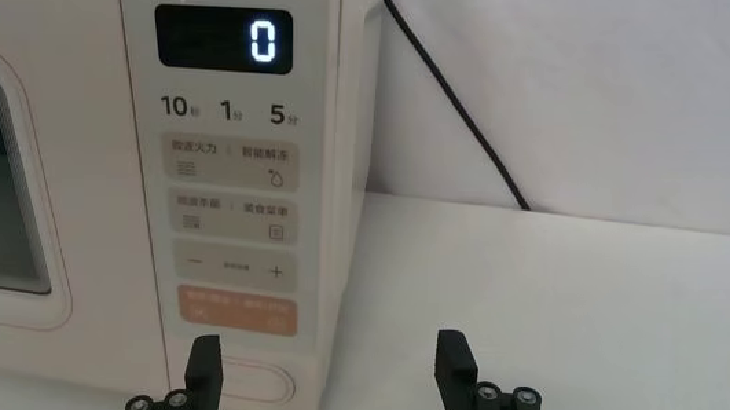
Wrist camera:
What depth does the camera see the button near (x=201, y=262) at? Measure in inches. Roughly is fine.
roughly 10 inches
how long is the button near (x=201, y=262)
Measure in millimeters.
roughly 57 millimeters
